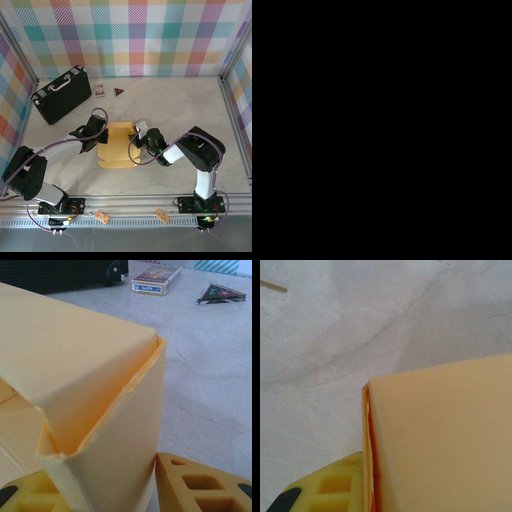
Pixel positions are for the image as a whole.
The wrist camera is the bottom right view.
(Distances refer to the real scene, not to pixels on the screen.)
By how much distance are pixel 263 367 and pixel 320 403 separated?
54 millimetres

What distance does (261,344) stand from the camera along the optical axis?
162 mm

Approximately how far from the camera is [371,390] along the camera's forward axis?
0.16 metres

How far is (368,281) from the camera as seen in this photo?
185mm

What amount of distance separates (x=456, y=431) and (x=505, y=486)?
1.32 inches

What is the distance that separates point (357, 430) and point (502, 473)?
0.09 metres

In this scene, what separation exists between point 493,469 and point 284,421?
137 millimetres

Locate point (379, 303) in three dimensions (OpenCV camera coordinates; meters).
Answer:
(-0.006, -0.071, 0.181)

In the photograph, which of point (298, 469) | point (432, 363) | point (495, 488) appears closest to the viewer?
point (495, 488)

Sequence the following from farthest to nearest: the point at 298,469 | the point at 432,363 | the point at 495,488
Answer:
the point at 432,363 → the point at 298,469 → the point at 495,488

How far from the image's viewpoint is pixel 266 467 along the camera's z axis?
5.61 inches

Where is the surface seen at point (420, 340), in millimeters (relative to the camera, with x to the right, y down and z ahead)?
(28, -38, 177)

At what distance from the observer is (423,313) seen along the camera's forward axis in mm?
183

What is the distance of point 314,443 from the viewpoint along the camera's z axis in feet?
0.49

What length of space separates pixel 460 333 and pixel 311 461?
0.16m

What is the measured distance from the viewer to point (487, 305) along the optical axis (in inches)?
7.56

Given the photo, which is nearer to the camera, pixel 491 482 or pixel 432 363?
pixel 491 482

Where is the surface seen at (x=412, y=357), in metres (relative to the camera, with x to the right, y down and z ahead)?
(0.021, -0.023, 0.173)

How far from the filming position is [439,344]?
0.585 ft

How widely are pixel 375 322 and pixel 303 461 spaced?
121 mm

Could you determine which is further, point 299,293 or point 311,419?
point 299,293

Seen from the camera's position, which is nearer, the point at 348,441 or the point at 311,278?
the point at 348,441

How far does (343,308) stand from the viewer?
17.7 centimetres
